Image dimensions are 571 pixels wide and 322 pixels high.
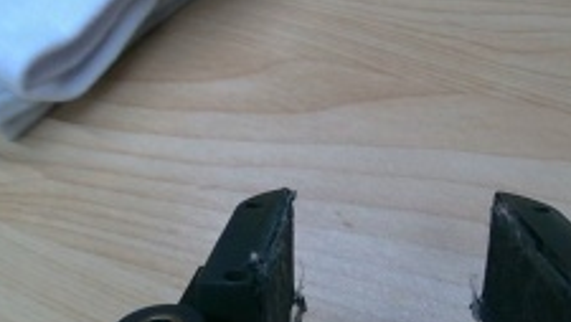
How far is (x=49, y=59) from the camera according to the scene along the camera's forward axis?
16.6cm

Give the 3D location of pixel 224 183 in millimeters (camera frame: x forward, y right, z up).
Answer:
(156, -16, -7)

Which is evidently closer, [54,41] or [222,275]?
[222,275]

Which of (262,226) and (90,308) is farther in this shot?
(90,308)

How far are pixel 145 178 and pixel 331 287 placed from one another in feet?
0.216

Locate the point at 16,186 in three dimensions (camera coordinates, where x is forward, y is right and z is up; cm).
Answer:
(17.2, -7.8, -0.8)

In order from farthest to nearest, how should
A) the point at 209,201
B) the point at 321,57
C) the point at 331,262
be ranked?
the point at 321,57
the point at 209,201
the point at 331,262

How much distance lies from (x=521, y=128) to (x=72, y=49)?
0.426 ft

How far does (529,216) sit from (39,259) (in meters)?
0.126

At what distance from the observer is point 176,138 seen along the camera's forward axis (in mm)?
172

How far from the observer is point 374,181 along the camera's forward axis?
14.7 cm

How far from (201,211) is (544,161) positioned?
93 millimetres

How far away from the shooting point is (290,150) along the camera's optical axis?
15.9 cm

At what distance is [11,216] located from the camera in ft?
0.538

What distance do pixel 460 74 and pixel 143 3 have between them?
102 millimetres

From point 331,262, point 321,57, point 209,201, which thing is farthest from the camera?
point 321,57

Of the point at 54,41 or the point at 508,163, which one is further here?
the point at 54,41

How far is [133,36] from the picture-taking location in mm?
201

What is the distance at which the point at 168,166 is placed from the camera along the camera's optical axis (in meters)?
0.165

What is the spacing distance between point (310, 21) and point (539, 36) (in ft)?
0.248

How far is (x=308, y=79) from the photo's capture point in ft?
0.581

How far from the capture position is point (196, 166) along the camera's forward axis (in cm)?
16.3

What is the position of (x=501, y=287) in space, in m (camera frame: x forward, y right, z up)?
(0.081, 0.034, -0.020)
